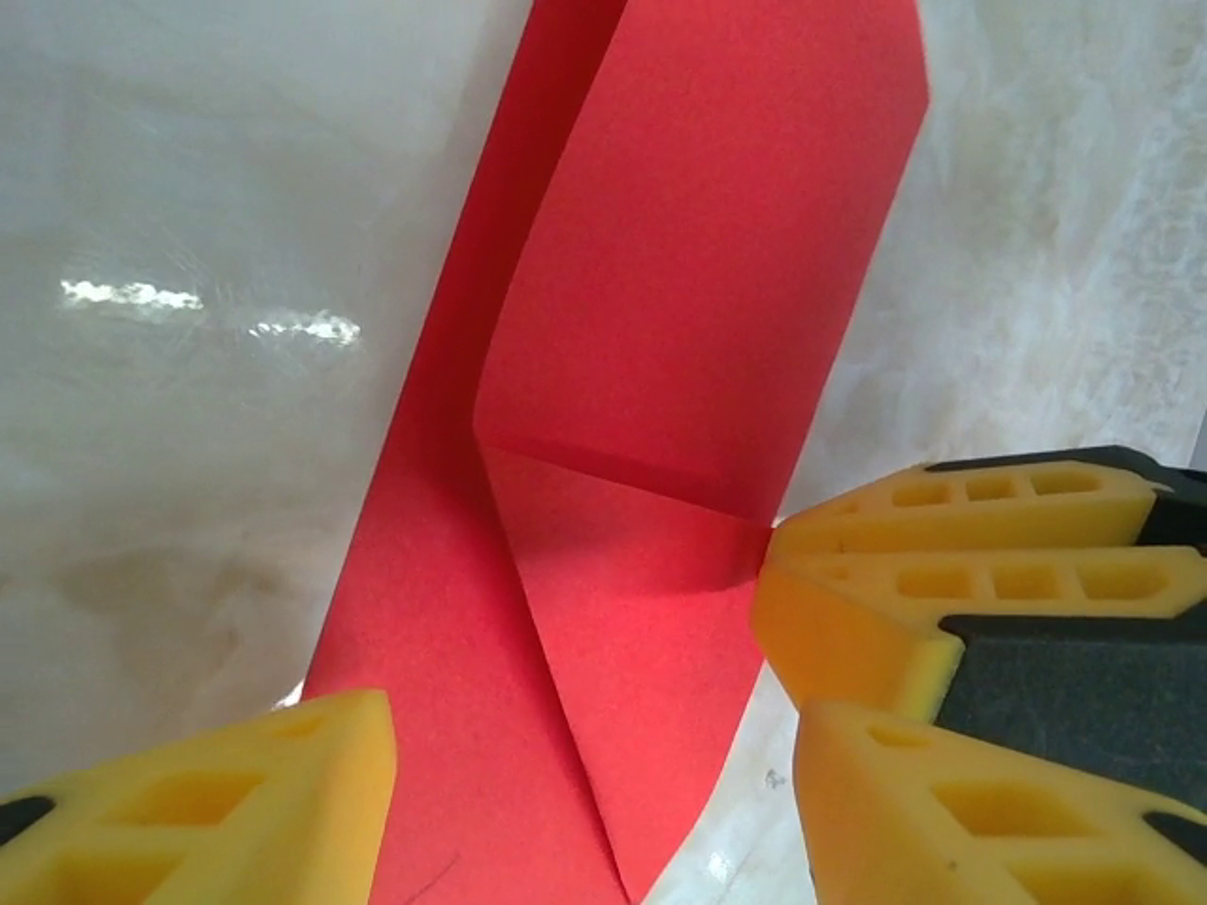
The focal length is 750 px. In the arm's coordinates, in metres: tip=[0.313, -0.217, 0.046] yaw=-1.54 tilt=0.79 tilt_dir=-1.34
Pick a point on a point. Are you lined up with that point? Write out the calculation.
Point: pixel (644, 564)
Spot straight below the gripper: (459, 637)
Error right in the picture ≈ 0.040 m
Error up in the picture ≈ 0.000 m
Picture right, in the arm's axes = (cos(yaw), sin(yaw)) = (cos(-1.54), sin(-1.54)) = (0.031, -1.000)
Picture up, in the arm's axes = (-sin(yaw), cos(yaw)) = (1.000, 0.031)
Move = error right × picture right + error up × picture up = 0.040 × (0.031, -1.000) + 0.000 × (1.000, 0.031) = (0.001, -0.040) m
Goal = tip + move = (0.313, -0.217) + (0.001, -0.040) = (0.314, -0.257) m
Length of the move = √(0.001² + (-0.040)²) = 0.040 m
Lined up (within 0.02 m)? 0.040 ≥ 0.02, so no
